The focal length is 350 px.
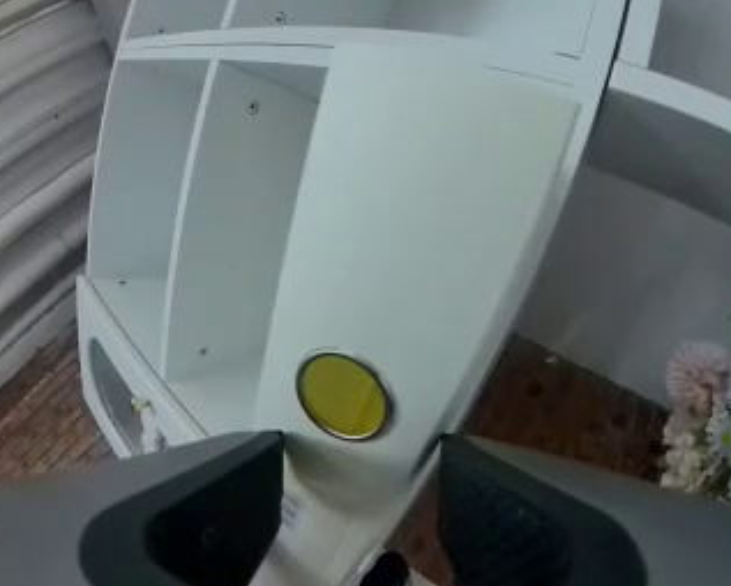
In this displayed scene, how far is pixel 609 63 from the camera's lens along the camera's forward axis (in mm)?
125

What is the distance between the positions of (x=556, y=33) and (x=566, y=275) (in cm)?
50.7

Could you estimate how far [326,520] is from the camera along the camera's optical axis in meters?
0.107

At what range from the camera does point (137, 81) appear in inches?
16.81

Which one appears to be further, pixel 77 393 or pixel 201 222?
pixel 77 393

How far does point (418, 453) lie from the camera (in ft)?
0.305

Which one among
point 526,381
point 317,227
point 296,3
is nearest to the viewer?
point 317,227

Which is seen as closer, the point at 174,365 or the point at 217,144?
the point at 217,144

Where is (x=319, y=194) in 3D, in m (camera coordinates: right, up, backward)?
(-0.012, 0.026, -0.091)

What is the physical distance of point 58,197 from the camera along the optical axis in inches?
31.98

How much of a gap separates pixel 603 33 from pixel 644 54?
2.3cm

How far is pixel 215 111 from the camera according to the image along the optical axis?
0.956ft

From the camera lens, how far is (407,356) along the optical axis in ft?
0.291

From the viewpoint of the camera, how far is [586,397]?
750 mm

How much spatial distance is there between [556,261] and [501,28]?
0.493 meters

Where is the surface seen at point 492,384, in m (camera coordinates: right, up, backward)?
(0.307, -0.223, -0.809)

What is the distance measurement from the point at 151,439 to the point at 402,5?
0.691m

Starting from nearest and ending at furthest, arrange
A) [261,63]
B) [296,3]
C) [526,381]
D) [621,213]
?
[261,63] < [296,3] < [621,213] < [526,381]

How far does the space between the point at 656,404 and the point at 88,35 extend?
7.039 feet

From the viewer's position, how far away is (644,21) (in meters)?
0.112

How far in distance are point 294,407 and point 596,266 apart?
72.5 centimetres

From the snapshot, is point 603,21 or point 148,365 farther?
point 148,365

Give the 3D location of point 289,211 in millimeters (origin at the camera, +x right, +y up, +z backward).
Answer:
(-100, 107, -440)
